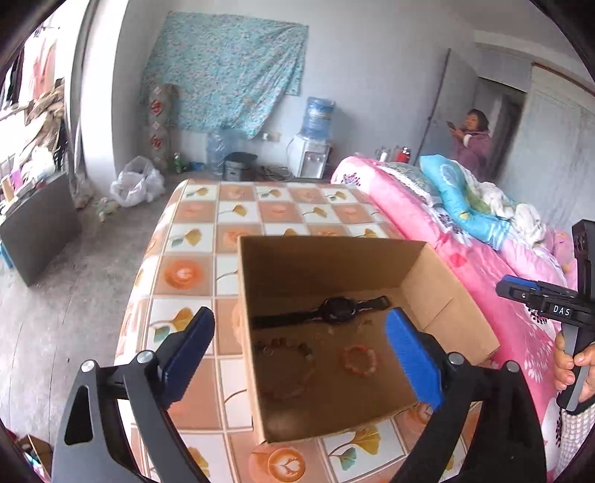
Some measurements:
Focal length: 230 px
What's the camera depth reading for the black watch seen at [337, 310], in mm? around 324 mm
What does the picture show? A gripper reaches toward an open cardboard box holding a watch and bracelets on a patterned table, with a pink bed and a person in the room behind.
What's the distance to the open cardboard box seen at [320, 260] from the camera position, in mm? around 314 mm
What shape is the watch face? The watch face is round.
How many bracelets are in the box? There are two bracelets in the box.
camera to the table seen at [193, 275] distance pls
Give it in mm. around 338 mm
Which sits in front relative to the camera, the person seen at [474, 141] or the pink bed seen at [483, 268]? the pink bed
